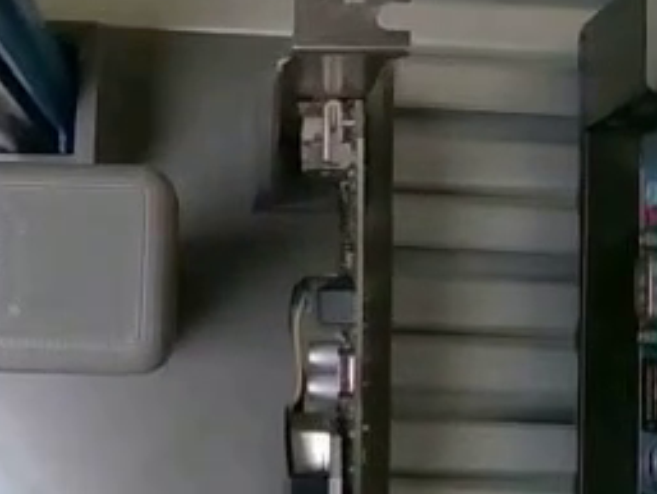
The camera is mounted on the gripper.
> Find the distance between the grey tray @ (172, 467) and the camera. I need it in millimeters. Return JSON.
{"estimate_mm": 270}
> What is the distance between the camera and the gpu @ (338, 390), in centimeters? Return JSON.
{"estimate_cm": 20.1}
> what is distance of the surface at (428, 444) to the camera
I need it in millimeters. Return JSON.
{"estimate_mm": 284}
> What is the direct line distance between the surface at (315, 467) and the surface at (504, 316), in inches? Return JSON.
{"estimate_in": 4.2}
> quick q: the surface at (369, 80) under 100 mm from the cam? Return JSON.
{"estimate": false}
